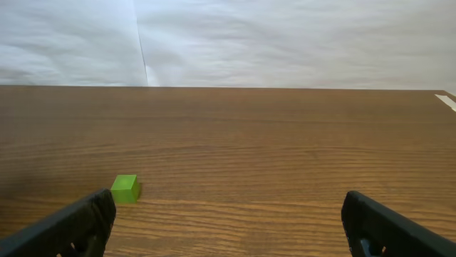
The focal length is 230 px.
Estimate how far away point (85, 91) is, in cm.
59.8
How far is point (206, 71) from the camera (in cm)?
60.1
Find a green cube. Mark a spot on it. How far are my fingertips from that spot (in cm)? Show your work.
Where the fingertips would meet: pixel (229, 200), depth ≈ 9.8 cm
Green cube: pixel (125, 188), depth ≈ 29.2 cm
Forward = object depth − fingertip depth = 29.2 − 9.8 = 19.4 cm
Right of the fingertips ≈ -13.0 cm
Down from the fingertips ≈ 4.4 cm
Distance = √(forward² + right² + down²) = √(19.4² + (-13.0)² + 4.4²) = 23.8 cm
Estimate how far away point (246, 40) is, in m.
0.55
